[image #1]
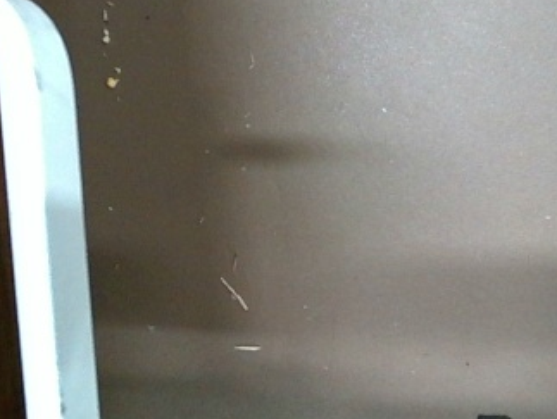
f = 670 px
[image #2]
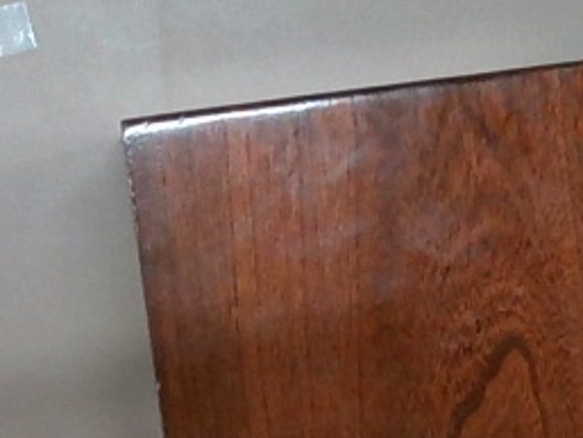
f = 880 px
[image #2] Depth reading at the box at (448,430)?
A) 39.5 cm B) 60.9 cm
A)
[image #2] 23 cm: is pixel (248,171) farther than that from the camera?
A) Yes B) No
A)
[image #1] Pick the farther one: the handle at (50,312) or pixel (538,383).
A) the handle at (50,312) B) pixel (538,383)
B)
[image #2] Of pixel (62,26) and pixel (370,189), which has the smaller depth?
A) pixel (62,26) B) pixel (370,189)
B)
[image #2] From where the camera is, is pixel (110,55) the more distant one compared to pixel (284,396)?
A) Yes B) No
A)
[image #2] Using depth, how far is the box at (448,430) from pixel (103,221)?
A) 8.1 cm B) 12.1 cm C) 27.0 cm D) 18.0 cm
C)
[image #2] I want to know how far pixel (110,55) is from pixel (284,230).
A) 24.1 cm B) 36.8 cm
A)
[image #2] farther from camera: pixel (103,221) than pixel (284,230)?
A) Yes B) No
A)
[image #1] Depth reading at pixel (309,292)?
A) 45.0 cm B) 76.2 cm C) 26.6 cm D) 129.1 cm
C)
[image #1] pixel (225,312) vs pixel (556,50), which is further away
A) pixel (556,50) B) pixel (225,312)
B)
